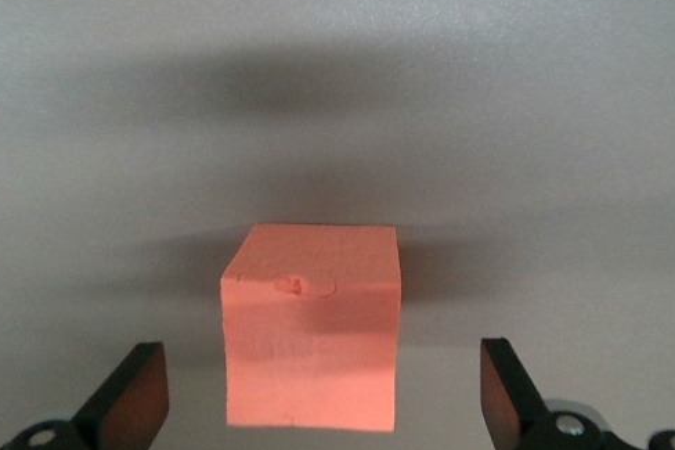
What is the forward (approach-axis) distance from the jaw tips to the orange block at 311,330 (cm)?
1.5 centimetres
